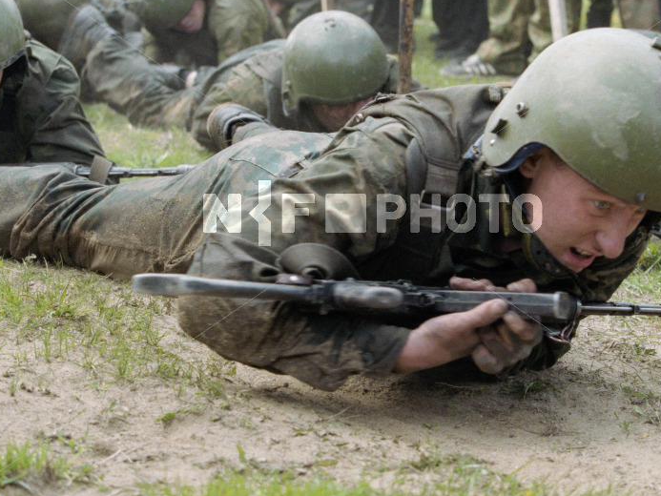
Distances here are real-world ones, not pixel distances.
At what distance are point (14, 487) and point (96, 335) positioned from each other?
191 cm

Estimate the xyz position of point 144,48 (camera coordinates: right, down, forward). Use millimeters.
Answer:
(-1665, -1789, 17711)

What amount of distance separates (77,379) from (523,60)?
11.8 m

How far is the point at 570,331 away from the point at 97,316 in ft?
6.09

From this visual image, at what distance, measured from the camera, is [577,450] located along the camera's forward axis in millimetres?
5458

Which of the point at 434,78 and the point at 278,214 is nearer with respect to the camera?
the point at 278,214

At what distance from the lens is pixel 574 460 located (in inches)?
208

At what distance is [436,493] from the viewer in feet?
15.0

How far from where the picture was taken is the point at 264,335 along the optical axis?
5.47 metres

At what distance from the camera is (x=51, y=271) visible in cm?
803

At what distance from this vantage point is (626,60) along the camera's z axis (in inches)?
206

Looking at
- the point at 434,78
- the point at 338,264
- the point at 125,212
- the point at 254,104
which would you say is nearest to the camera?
the point at 338,264

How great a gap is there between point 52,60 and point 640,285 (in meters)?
3.48

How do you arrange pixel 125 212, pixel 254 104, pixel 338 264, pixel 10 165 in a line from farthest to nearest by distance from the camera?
pixel 254 104, pixel 10 165, pixel 125 212, pixel 338 264

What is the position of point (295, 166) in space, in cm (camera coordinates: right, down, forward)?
(-11, -26, 618)

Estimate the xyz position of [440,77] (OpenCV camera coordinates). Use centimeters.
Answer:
(96, -149, 1731)

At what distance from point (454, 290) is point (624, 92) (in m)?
0.78

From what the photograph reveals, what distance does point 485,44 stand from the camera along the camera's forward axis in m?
17.6

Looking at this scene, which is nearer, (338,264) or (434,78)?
(338,264)

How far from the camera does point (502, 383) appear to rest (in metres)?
6.51

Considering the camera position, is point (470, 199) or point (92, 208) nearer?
point (470, 199)

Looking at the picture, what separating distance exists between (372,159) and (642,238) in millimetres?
944

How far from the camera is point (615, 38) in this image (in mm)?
5367
